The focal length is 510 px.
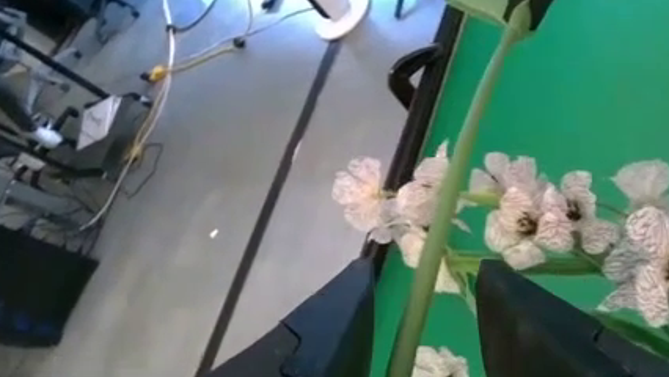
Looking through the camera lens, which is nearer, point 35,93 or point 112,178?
point 112,178

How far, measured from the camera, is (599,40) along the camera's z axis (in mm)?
510

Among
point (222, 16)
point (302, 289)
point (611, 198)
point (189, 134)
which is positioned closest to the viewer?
point (611, 198)

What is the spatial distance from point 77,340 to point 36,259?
0.438 m

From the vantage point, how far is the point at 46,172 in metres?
3.448

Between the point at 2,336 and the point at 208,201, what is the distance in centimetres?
114.8

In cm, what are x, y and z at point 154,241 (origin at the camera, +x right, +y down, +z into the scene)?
(-86.8, 25.8, 257.0)

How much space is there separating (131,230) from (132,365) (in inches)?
30.80

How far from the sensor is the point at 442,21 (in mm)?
653

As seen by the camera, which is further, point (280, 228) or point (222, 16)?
point (222, 16)

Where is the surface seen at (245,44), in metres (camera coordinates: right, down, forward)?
(-0.500, -0.825, 2.991)

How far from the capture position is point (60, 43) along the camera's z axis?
4276mm

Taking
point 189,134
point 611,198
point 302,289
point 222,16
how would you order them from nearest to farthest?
point 611,198 < point 302,289 < point 189,134 < point 222,16

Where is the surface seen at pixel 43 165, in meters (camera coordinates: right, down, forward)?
(-1.837, -0.143, 3.404)

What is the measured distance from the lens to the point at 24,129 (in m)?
3.506

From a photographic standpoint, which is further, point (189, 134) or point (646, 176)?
point (189, 134)

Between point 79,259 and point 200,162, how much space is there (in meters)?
0.805

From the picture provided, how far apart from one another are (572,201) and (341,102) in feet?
6.700

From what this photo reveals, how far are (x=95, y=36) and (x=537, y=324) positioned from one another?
17.054 feet

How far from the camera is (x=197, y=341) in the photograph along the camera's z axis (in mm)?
2039

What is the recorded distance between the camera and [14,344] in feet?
8.421

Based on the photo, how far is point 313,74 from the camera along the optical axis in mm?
2446

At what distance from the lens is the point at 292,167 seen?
2200 mm
